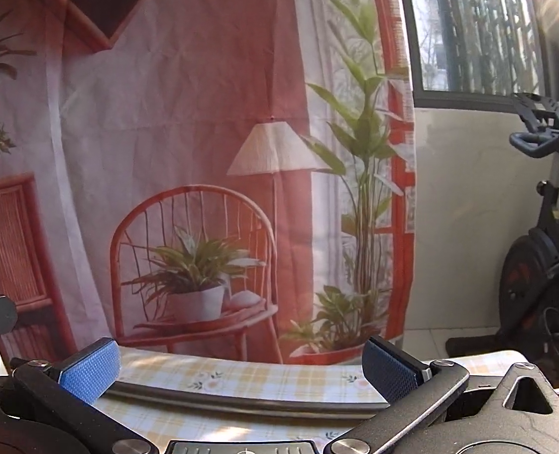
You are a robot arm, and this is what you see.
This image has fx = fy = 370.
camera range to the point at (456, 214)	1430 mm
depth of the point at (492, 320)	1469 mm
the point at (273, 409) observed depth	516 mm
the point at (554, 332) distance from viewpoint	717 mm
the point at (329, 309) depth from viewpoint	1061 mm
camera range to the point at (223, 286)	893 mm
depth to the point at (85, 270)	743 mm
